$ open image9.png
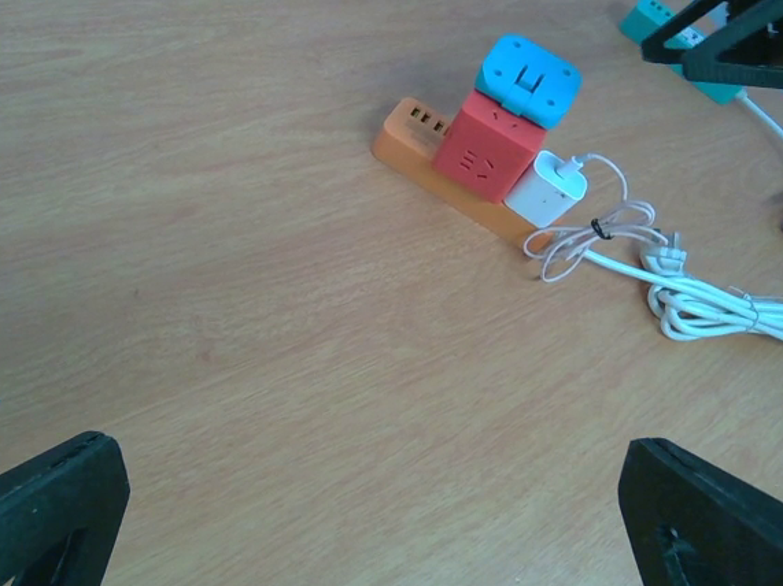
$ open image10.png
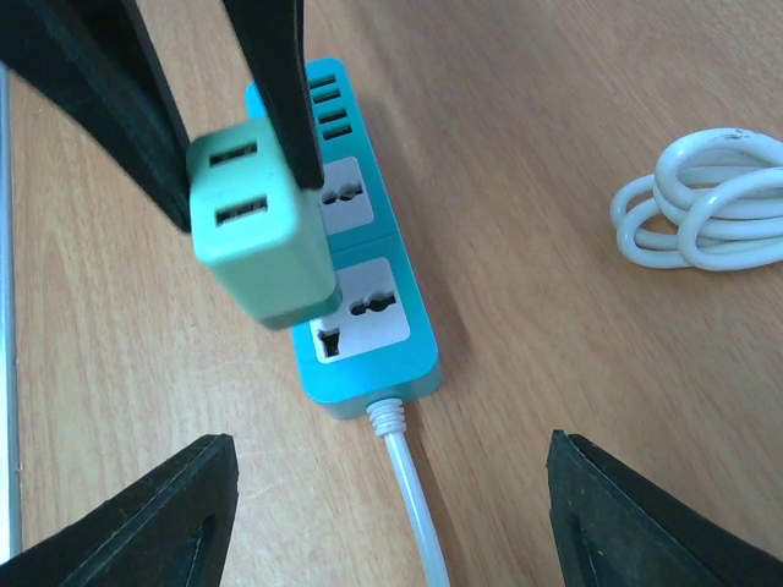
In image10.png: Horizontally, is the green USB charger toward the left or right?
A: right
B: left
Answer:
B
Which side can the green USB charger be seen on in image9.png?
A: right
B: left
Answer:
A
